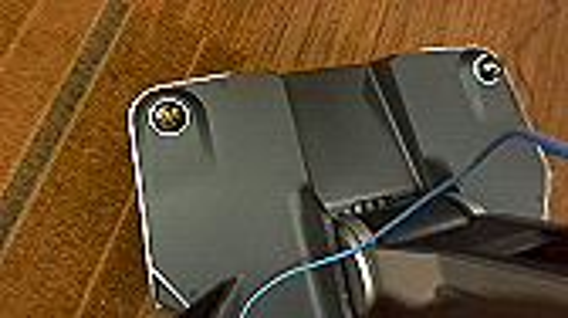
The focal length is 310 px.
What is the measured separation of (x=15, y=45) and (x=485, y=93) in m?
0.861

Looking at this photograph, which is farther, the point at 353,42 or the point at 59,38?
the point at 353,42

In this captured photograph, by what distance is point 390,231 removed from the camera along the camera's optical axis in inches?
13.48

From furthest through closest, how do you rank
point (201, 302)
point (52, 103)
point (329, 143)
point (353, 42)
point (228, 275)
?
1. point (353, 42)
2. point (52, 103)
3. point (329, 143)
4. point (228, 275)
5. point (201, 302)

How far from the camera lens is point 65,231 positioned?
0.620 meters

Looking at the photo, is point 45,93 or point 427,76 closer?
point 427,76

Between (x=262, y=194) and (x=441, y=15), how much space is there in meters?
0.745

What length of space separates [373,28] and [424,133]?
48.0 cm

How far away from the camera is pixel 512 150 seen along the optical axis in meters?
0.520

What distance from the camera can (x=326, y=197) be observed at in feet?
1.550

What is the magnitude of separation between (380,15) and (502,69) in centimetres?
36.8

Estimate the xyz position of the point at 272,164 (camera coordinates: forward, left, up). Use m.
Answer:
(0.437, 0.017, -0.007)

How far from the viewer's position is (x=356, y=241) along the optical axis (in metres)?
0.338

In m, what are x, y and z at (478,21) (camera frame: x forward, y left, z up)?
(0.854, -0.543, 0.383)

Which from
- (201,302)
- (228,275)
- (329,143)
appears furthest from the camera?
(329,143)

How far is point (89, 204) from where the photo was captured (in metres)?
0.636

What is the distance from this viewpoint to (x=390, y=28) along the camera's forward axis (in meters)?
0.809

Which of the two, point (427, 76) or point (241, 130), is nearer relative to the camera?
point (241, 130)

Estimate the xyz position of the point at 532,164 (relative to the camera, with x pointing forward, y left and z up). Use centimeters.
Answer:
(52.3, -42.5, -0.8)

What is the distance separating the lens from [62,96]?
2.168ft

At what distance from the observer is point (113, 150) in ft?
2.215

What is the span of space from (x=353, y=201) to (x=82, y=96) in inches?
24.24

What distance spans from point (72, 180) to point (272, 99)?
48.9 cm
